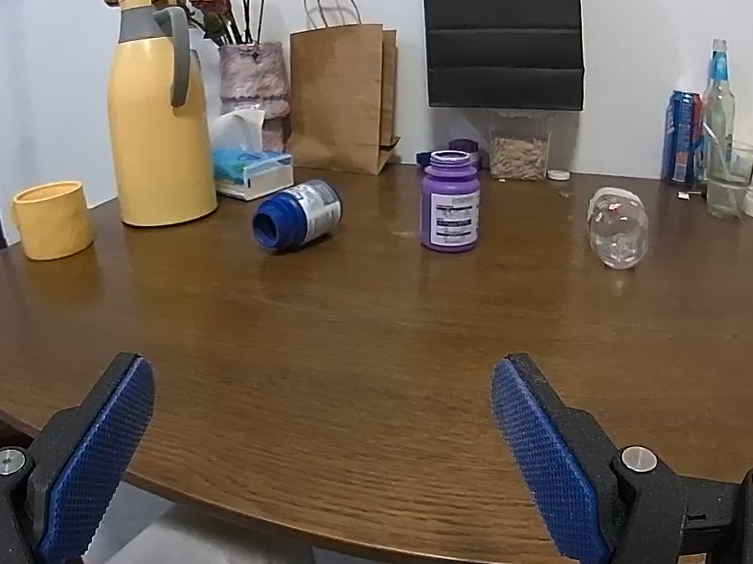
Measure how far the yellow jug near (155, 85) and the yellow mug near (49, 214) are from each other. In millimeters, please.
Roughly 203 millimeters
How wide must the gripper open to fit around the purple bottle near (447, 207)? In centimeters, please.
Roughly 6.0 centimeters
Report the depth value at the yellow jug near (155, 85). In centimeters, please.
Roughly 58.4 centimeters
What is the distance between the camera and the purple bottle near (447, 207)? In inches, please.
Roughly 19.7 inches
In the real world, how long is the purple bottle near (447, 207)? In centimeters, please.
Roughly 10.5 centimeters
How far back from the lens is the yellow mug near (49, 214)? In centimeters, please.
Roughly 53.1 centimeters
